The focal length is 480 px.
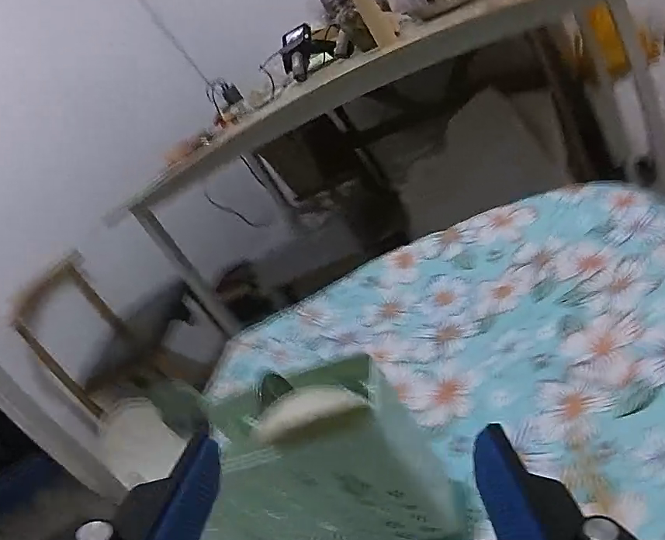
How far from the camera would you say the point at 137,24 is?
197.9 centimetres

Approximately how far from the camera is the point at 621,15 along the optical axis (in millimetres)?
552

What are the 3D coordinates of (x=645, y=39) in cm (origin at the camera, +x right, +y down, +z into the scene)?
(107.1, -83.9, 125.7)

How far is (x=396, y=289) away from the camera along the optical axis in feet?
1.747

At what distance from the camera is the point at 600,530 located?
6.6 centimetres

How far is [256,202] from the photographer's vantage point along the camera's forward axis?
213.5cm

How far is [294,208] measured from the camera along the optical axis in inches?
55.48

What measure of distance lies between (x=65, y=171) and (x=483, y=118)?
1.404m

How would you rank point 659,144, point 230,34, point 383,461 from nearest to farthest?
point 383,461
point 659,144
point 230,34

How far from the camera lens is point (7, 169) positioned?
131.6cm

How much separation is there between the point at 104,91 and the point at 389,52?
4.993 feet

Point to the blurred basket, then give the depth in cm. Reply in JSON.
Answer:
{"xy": [341, 496], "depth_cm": 23.8}

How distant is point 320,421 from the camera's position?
0.211 metres

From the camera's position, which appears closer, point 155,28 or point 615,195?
point 615,195

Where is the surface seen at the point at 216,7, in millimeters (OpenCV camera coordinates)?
(-549, -1265, 1991)

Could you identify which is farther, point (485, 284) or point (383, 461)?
point (485, 284)

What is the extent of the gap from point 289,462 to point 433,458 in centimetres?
9.8

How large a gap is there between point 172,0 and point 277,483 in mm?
2436
